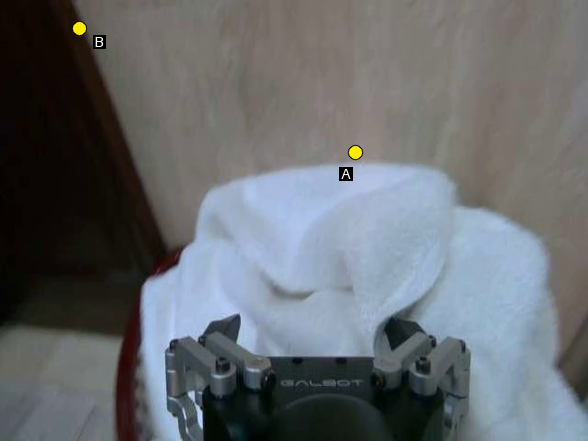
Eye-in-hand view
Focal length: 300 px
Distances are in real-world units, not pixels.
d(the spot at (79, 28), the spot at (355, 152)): 26.9cm
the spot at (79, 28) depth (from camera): 26.9cm
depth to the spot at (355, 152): 28.9cm
